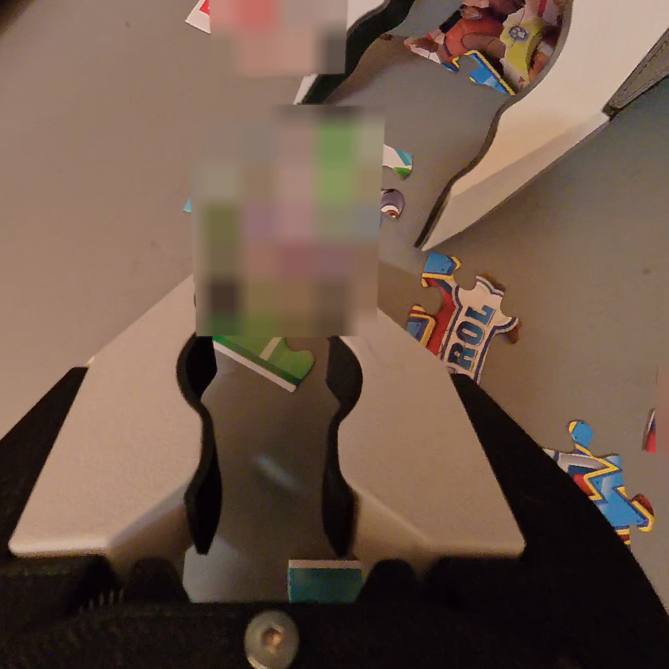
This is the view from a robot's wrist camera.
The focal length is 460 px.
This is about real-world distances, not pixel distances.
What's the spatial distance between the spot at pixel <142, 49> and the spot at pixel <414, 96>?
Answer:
approx. 0.115 m
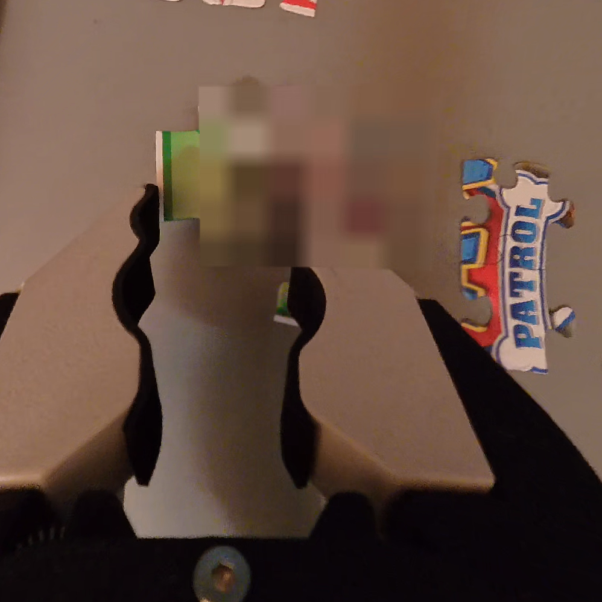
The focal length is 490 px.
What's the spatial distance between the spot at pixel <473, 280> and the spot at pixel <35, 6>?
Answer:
approx. 0.200 m
